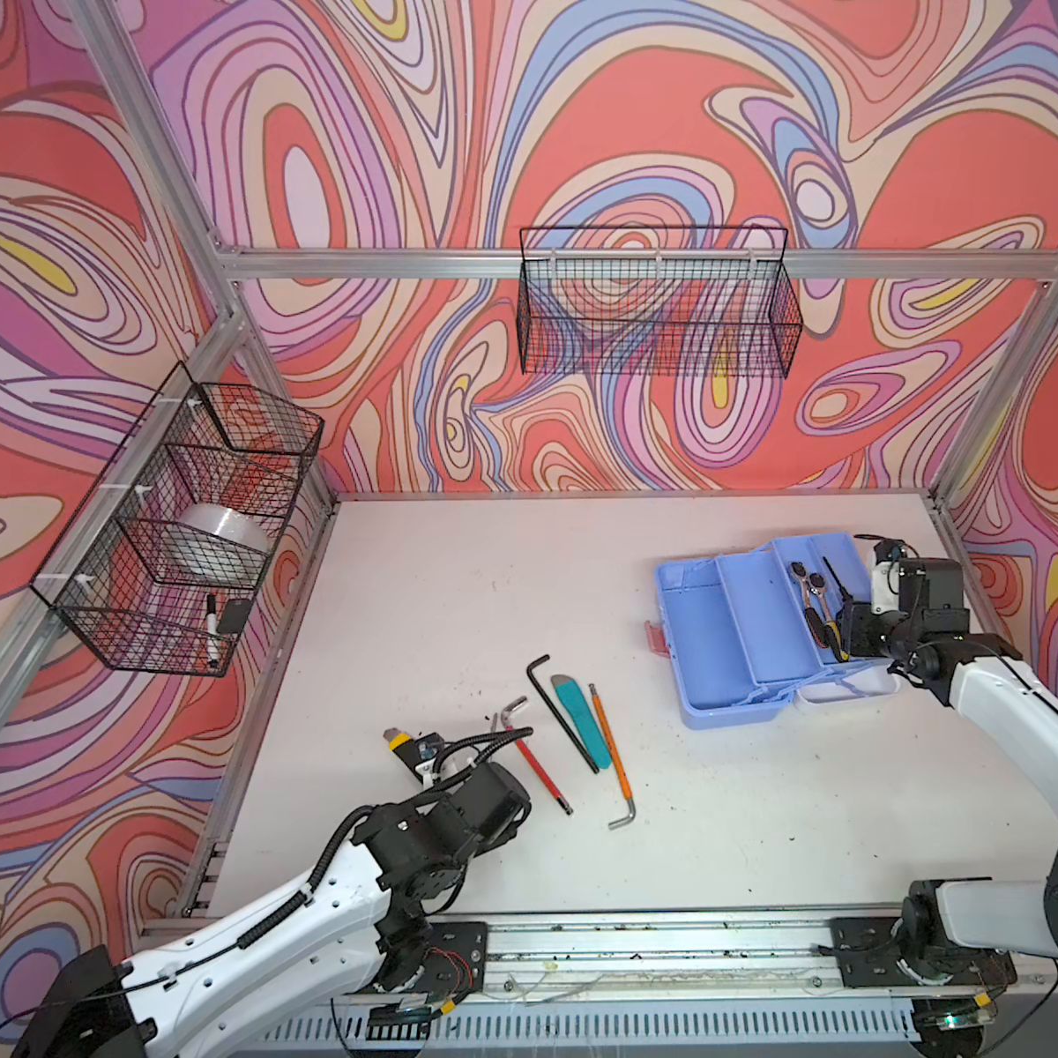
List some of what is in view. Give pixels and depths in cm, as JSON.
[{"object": "teal utility knife", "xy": [577, 705], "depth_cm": 95.5}, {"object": "orange handled screwdriver", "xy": [599, 707], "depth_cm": 95.2}, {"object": "black hex key", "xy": [531, 674], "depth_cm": 98.8}, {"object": "aluminium front rail", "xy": [571, 955], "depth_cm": 76.2}, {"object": "silver tape roll", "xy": [222, 518], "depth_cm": 75.5}]
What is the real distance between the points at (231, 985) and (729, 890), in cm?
55.0
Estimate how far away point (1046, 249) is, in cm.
92.9
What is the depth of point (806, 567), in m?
0.98
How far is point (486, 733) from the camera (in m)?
0.73
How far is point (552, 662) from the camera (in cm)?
101.0
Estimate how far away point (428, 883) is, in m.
0.57
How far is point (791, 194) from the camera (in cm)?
88.4
